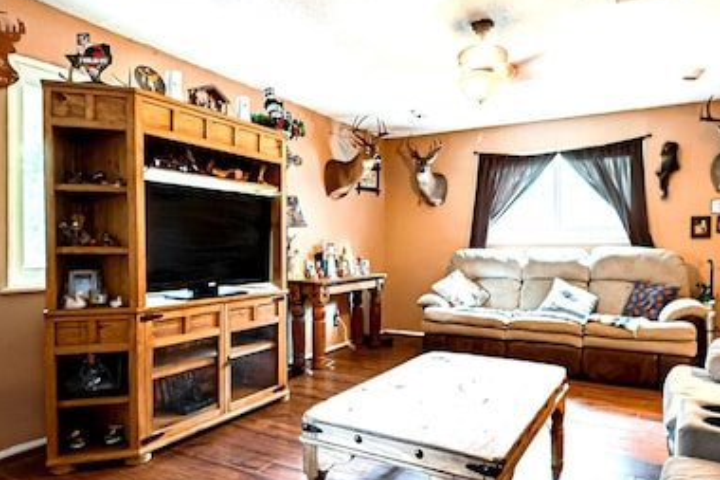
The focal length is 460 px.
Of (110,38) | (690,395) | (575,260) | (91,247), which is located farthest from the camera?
(575,260)

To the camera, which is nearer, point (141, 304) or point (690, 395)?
point (690, 395)

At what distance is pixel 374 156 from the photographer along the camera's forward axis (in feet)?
16.4

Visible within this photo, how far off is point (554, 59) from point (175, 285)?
9.87 ft

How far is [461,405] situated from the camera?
190 cm

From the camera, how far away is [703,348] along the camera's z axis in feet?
12.3

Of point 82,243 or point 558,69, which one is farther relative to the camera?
point 558,69

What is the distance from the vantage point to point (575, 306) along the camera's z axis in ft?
13.8

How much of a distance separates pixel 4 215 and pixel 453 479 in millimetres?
2679

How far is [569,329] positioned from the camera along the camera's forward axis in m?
3.92

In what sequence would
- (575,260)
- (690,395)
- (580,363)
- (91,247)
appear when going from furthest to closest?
(575,260), (580,363), (91,247), (690,395)

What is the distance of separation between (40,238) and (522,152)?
14.7 feet

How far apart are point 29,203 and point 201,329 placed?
46.4 inches

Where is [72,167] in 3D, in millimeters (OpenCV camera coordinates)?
(-1604, -399, 2742)

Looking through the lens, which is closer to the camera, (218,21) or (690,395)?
(690,395)

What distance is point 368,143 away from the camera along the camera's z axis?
5257 millimetres

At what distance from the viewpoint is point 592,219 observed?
190 inches

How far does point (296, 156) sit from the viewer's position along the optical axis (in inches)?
179

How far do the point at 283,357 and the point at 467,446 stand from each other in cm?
217

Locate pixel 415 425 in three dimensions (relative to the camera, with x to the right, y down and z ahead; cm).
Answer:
(22, 70, 168)

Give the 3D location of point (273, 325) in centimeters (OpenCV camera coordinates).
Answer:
(-62, 64, 344)

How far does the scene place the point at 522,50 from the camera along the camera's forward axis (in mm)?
3114

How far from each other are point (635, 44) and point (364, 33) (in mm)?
1808
